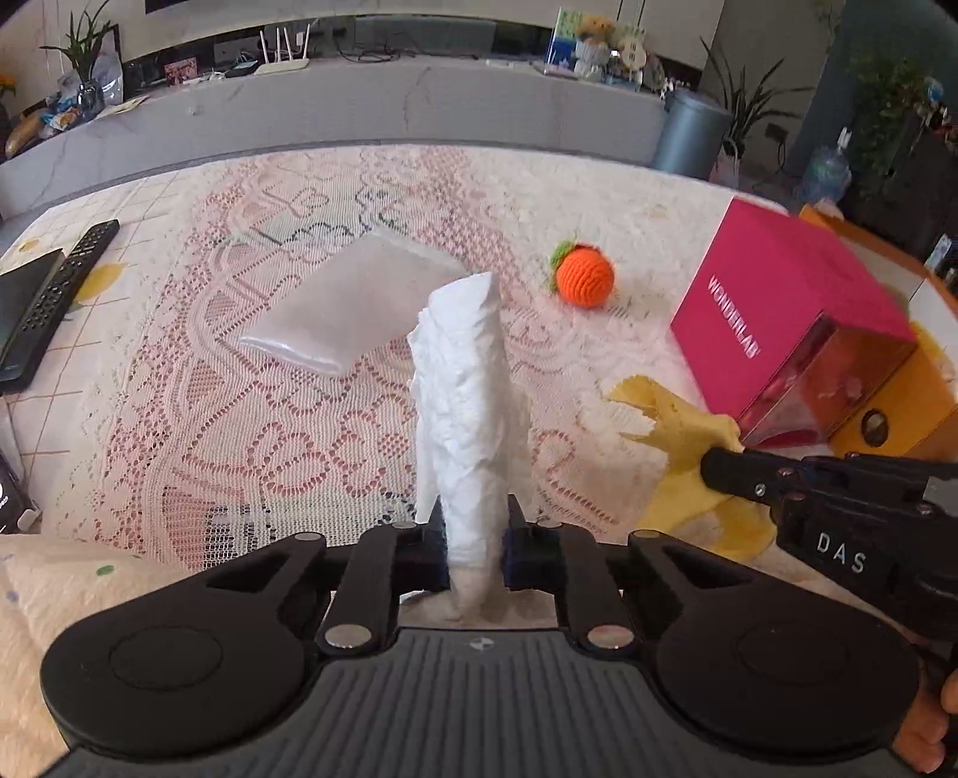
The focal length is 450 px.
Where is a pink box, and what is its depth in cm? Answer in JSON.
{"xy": [786, 333], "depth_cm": 19.6}
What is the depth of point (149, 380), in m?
0.229
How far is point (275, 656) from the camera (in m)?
0.052
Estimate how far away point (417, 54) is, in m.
1.329
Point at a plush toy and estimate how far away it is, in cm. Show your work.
Position in the image: (584, 276)
Opposite edges: (552, 268), (614, 284)
Apparent size = √((614 - 552)² + (284 - 268)²) = 64 px
True size ≈ 4.6 cm
Depth = focal length · true size / apparent size = 450 · 4.6 / 64 = 32.3 cm
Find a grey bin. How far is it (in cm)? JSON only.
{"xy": [696, 125], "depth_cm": 129.6}
